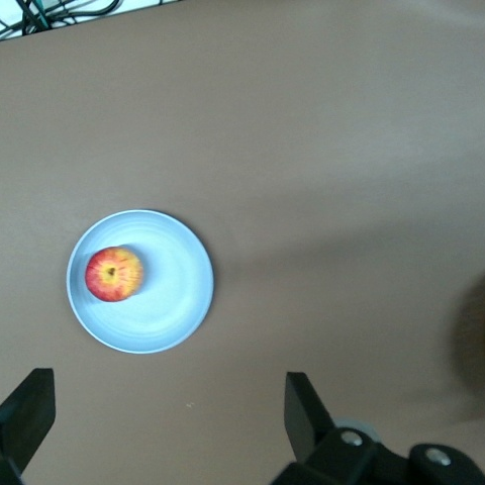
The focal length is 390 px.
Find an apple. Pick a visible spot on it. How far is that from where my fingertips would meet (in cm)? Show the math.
Where the fingertips would meet: at (170, 394), depth ≈ 16.4 cm
Apple: at (114, 270), depth ≈ 49.6 cm
Forward = object depth - fingertip depth = 49.6 - 16.4 = 33.2 cm
Right of the fingertips ≈ -9.1 cm
Down from the fingertips ≈ -3.3 cm
Total distance = √(forward² + right² + down²) = √(33.2² + (-9.1)² + (-3.3)²) = 34.6 cm
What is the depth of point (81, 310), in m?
0.545
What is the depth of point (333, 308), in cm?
56.3
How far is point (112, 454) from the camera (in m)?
0.581
